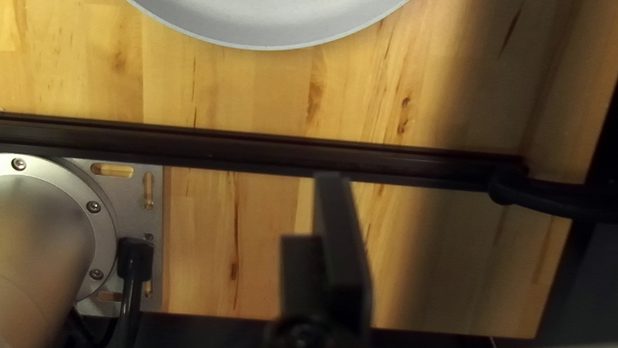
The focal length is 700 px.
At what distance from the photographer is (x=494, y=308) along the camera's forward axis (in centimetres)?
53.0

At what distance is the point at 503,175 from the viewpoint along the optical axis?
1.512 ft

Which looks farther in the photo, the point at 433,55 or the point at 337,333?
the point at 433,55

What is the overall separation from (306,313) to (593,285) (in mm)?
481

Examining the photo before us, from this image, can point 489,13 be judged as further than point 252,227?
No

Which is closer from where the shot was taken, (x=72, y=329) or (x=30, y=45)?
(x=30, y=45)

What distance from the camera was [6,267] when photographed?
1.199 feet

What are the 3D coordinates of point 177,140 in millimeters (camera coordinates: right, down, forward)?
(-85, -22, 446)

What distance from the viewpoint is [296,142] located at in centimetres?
46.1

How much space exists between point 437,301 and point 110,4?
310 mm

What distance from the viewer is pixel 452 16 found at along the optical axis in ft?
1.416

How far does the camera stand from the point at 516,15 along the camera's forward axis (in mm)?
434

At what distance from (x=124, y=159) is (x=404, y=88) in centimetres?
18.4

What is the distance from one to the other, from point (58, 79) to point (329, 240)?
364mm

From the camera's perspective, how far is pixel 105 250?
488mm

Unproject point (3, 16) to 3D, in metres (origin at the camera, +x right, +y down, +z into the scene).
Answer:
(-0.186, -0.096, 0.420)

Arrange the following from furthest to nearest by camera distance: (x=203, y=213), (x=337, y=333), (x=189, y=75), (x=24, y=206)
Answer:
(x=203, y=213) > (x=189, y=75) > (x=24, y=206) > (x=337, y=333)

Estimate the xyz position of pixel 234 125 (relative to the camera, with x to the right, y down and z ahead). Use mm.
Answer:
(-49, -31, 456)

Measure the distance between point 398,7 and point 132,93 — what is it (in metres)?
0.173

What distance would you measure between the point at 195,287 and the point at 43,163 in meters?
0.142

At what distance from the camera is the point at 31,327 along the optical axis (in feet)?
1.165

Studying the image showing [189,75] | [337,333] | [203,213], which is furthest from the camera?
[203,213]

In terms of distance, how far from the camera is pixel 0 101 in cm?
44.3
